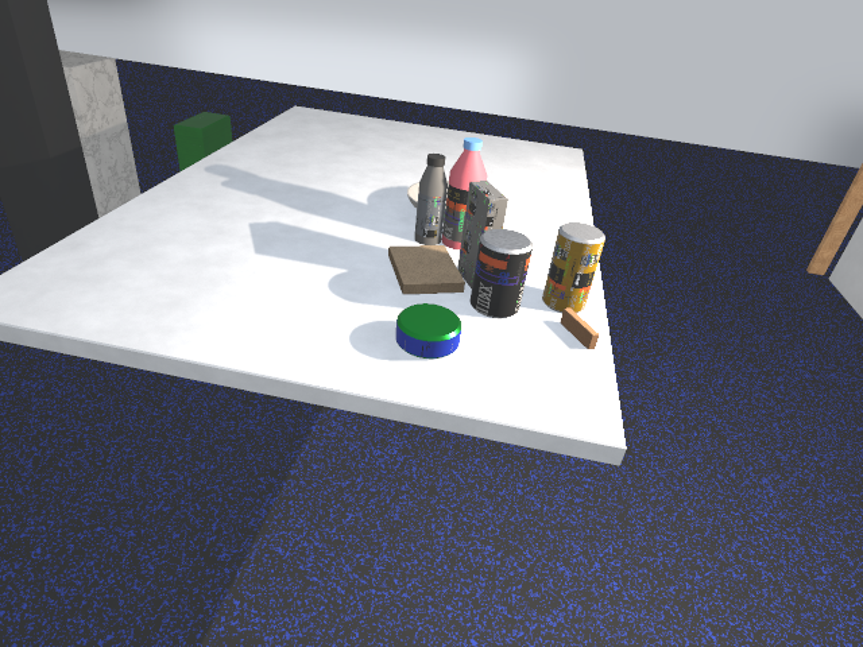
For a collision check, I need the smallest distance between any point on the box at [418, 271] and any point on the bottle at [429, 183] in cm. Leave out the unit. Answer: 3.6
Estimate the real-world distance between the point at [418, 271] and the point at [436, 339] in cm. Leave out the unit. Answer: 19.7
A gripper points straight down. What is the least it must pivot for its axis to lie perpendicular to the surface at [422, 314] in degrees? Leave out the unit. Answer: 0
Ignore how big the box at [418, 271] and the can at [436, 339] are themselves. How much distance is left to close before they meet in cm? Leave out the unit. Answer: 7.6
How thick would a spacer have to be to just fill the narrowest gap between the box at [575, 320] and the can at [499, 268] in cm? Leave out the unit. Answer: 6.1
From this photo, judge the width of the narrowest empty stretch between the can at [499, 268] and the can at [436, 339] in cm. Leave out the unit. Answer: 6.4
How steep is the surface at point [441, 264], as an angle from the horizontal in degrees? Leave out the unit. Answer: 0
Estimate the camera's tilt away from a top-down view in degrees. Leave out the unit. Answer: 56
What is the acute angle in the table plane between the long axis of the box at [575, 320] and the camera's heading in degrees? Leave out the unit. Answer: 27
